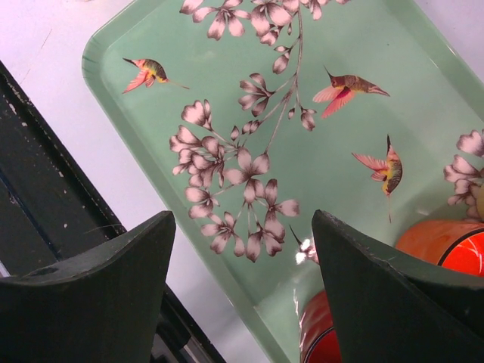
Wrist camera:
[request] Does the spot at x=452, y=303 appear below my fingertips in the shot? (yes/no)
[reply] Yes
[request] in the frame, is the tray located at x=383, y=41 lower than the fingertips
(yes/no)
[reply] No
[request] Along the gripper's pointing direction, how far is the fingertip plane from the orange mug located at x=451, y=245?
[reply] 11 mm
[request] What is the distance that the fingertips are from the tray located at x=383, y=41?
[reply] 251 mm
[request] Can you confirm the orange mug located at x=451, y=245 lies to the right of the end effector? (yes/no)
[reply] Yes
